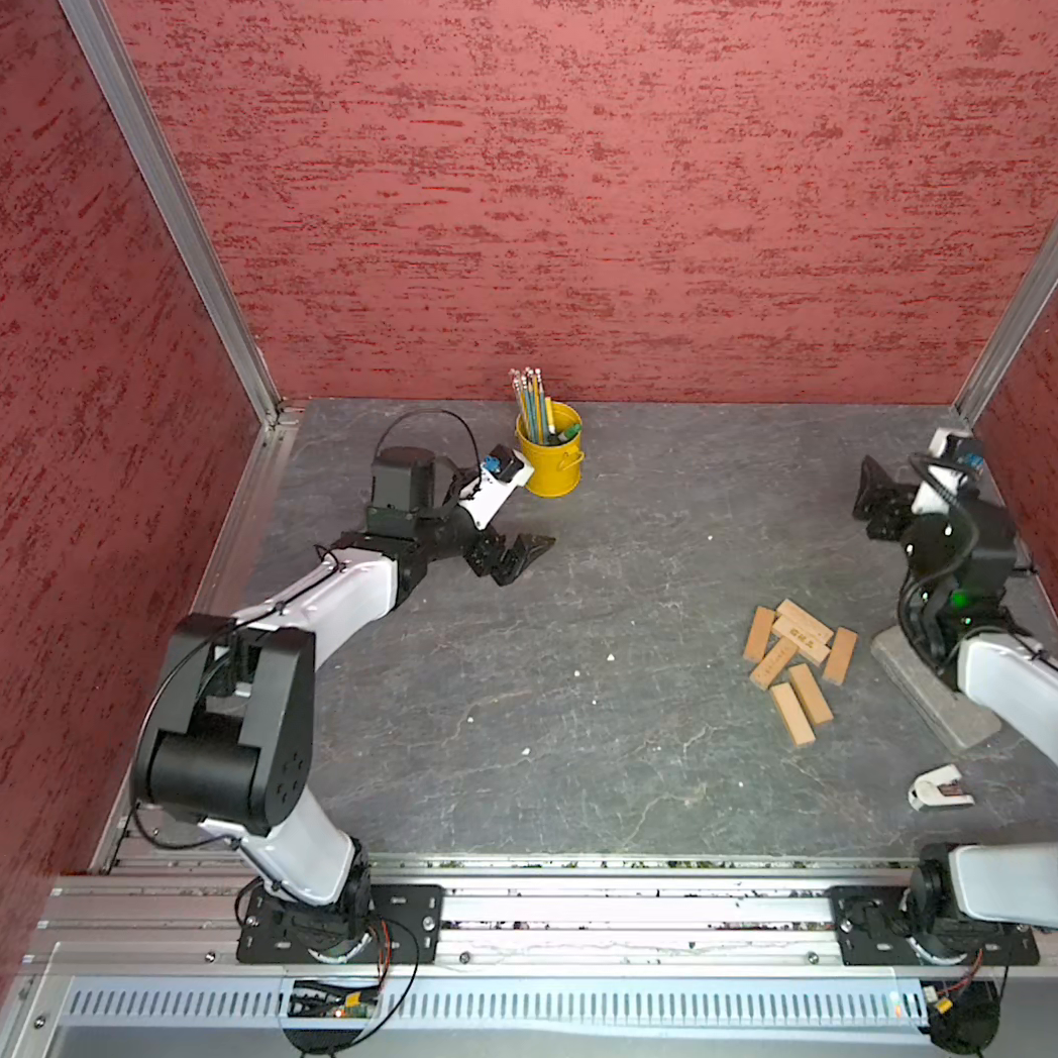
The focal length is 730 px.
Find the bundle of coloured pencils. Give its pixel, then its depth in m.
(539, 417), 1.053 m
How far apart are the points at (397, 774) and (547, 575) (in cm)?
31.9
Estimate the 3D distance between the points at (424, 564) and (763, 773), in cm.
46.9
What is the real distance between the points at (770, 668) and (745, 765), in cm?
12.6
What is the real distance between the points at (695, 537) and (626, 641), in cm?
19.8
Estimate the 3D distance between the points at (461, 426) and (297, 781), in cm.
36.8
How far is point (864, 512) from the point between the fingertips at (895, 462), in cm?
9.5
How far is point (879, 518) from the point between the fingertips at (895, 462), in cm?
10.9
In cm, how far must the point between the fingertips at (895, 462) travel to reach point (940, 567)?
20.3
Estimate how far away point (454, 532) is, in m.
0.80
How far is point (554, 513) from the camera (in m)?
1.10
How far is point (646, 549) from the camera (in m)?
1.06
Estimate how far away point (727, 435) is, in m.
1.21
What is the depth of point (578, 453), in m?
1.07
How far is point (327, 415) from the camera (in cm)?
122.3
